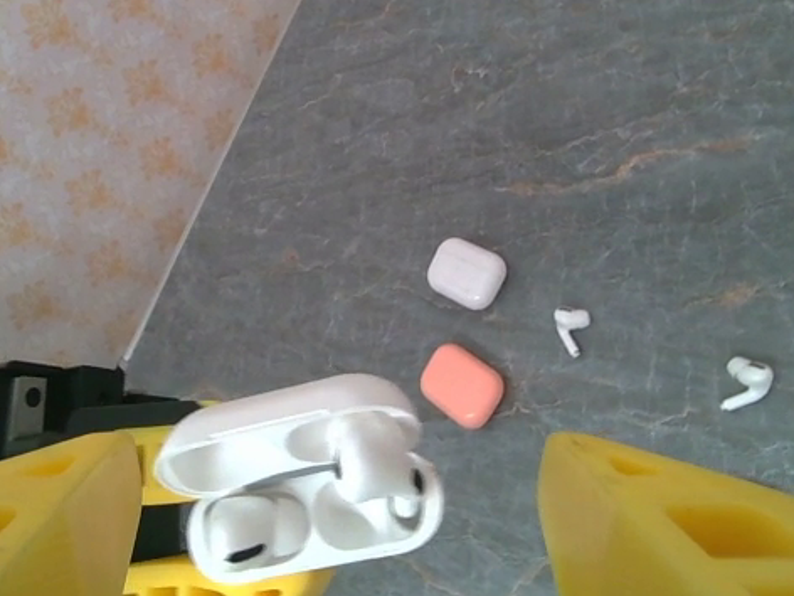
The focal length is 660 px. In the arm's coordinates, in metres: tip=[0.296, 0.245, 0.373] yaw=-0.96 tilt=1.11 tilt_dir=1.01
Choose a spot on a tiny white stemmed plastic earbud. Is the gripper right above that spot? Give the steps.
Tiny white stemmed plastic earbud: at (571, 320)
Going straight down, the gripper lands at: (767, 549)
Error right in the picture ≈ -0.074 m
Error up in the picture ≈ 0.137 m
Picture right, in the arm's axes = (cos(yaw), sin(yaw)) = (cos(-0.96), sin(-0.96)) = (0.574, -0.819)
Picture up, in the arm's axes = (-sin(yaw), cos(yaw)) = (0.819, 0.574)
Move = error right × picture right + error up × picture up = -0.074 × (0.574, -0.819) + 0.137 × (0.819, 0.574) = (0.070, 0.139) m
Goal = tip + move = (0.296, 0.245) + (0.070, 0.139) = (0.366, 0.384) m
Distance to move = √(0.070² + 0.139²) = 0.156 m
Lined up (within 0.02 m)? 0.156 ≥ 0.02, so no
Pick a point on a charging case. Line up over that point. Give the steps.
Charging case: at (256, 445)
Going straight down, the gripper lands at: (767, 549)
Error right in the picture ≈ -0.046 m
Error up in the picture ≈ 0.011 m
Picture right, in the arm's axes = (cos(yaw), sin(yaw)) = (cos(-0.96), sin(-0.96)) = (0.574, -0.819)
Picture up, in the arm's axes = (-sin(yaw), cos(yaw)) = (0.819, 0.574)
Move = error right × picture right + error up × picture up = -0.046 × (0.574, -0.819) + 0.011 × (0.819, 0.574) = (-0.017, 0.044) m
Goal = tip + move = (0.296, 0.245) + (-0.017, 0.044) = (0.279, 0.289) m
Distance to move = √((-0.017)² + 0.044²) = 0.047 m
Already lined up (within 0.02 m)? 0.047 ≥ 0.02, so no
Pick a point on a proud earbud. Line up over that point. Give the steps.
Proud earbud: at (754, 374)
Going straight down, the gripper lands at: (767, 549)
Error right in the picture ≈ 0.020 m
Error up in the picture ≈ 0.084 m
Picture right, in the arm's axes = (cos(yaw), sin(yaw)) = (cos(-0.96), sin(-0.96)) = (0.574, -0.819)
Picture up, in the arm's axes = (-sin(yaw), cos(yaw)) = (0.819, 0.574)
Move = error right × picture right + error up × picture up = 0.020 × (0.574, -0.819) + 0.084 × (0.819, 0.574) = (0.080, 0.032) m
Goal = tip + move = (0.296, 0.245) + (0.080, 0.032) = (0.376, 0.277) m
Distance to move = √(0.080² + 0.032²) = 0.086 m
Already lined up (within 0.02 m)? 0.086 ≥ 0.02, so no
